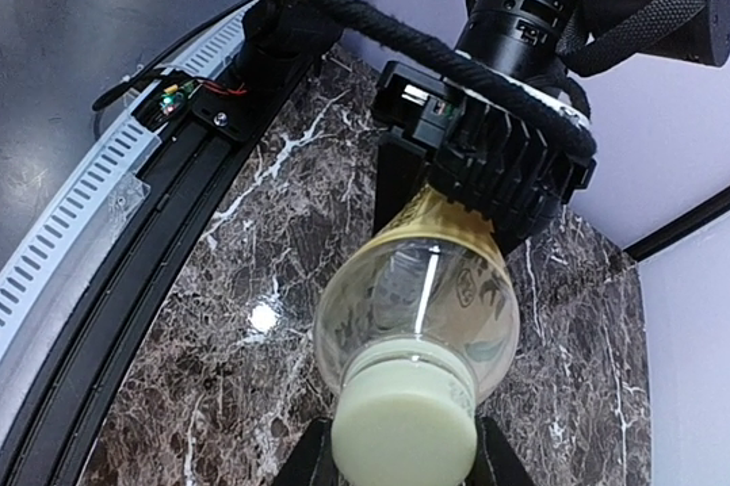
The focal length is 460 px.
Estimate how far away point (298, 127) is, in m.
0.512
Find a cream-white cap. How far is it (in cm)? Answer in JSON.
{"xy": [404, 424], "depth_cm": 8.2}
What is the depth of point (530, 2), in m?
0.189
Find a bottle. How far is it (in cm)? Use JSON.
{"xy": [416, 330], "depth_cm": 10.9}
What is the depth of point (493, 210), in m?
0.115
